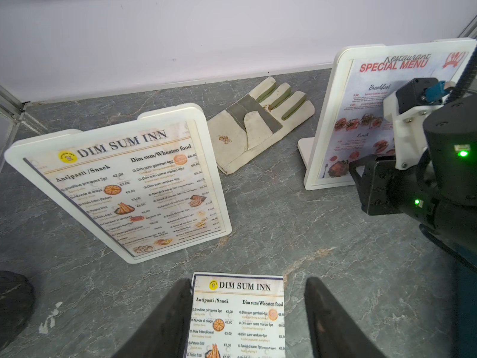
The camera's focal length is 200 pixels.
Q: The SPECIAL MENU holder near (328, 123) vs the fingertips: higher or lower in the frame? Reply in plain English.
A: The SPECIAL MENU holder near (328, 123) is higher in the frame.
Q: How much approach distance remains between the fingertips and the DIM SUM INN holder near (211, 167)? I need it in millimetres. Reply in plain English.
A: I'd say 150 mm.
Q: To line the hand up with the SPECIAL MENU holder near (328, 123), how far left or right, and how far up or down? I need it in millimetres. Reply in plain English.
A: Move 117 mm to the right and 23 mm up to align with the SPECIAL MENU holder near (328, 123).
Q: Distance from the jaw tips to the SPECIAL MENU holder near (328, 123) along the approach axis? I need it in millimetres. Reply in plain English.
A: About 216 mm, forward only.
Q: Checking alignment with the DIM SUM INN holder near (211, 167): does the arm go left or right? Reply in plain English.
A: For the DIM SUM INN holder near (211, 167), it's left.
